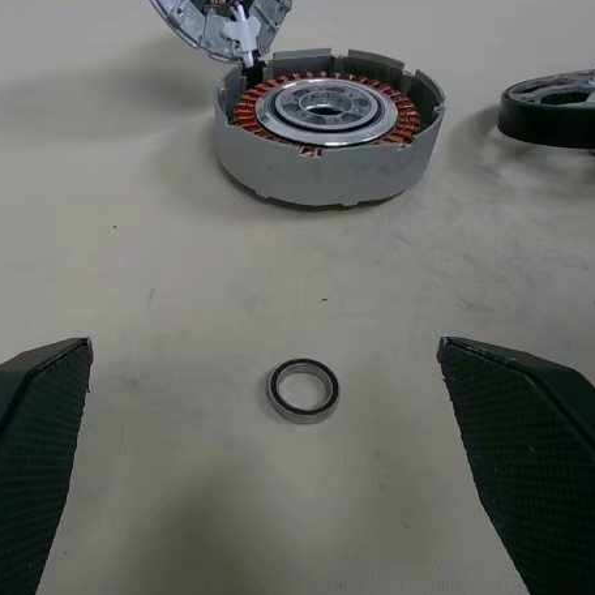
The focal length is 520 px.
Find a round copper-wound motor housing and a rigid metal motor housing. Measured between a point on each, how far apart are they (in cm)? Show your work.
Round copper-wound motor housing: pixel (337, 129), depth ~ 20.0 cm
Rigid metal motor housing: pixel (282, 171), depth ~ 19.1 cm
Difference across the image ~ 2.9 cm
Depth difference = 20.0 - 19.1 = 0.9 cm
Total distance = sqrt(difference across the image**2 + depth difference**2) = sqrt(2.9**2 + 0.9**2) = 3.0 cm
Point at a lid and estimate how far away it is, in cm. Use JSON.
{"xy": [206, 21], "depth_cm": 21.7}
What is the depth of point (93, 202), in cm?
21.0
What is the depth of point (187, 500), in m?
0.13
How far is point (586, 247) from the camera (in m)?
0.18
